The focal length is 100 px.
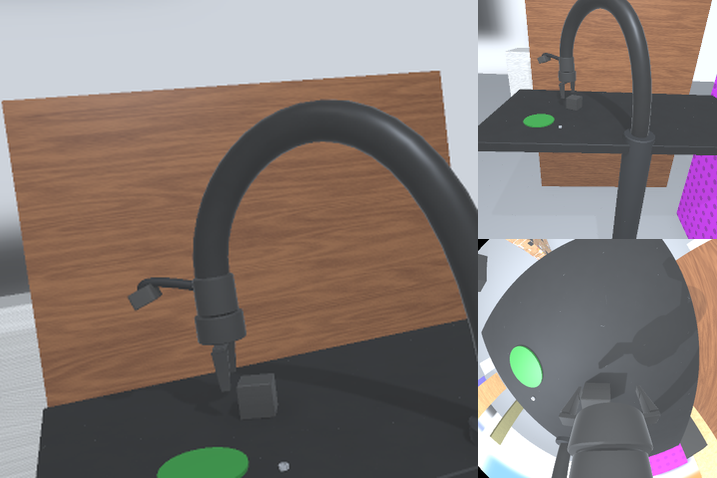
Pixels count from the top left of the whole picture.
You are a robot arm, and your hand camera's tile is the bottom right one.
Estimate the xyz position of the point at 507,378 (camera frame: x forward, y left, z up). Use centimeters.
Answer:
(21.9, 26.3, -5.7)

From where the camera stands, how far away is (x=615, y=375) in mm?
184

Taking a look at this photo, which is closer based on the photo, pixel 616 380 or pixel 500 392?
pixel 616 380

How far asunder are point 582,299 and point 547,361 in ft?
0.414

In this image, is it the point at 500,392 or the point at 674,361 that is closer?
the point at 674,361

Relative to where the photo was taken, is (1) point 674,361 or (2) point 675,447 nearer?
(1) point 674,361

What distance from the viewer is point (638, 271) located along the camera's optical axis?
11.4 centimetres

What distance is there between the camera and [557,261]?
11.5 centimetres

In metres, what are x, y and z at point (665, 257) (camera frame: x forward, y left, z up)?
(0.092, -0.113, 0.181)

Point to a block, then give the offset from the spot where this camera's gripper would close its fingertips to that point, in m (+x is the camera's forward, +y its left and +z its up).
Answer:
(595, 394), offset (0.015, 0.020, -0.012)

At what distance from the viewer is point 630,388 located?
0.632ft

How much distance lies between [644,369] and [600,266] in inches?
7.53

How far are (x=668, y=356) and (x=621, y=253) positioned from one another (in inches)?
7.90

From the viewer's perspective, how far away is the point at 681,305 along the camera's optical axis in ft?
0.406

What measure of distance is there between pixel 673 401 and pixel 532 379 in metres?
0.343

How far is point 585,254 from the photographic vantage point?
0.109 m

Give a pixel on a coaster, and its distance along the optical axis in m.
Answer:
(526, 366), 0.190 m

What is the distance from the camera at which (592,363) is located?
0.178 meters

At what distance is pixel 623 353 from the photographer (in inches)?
6.57
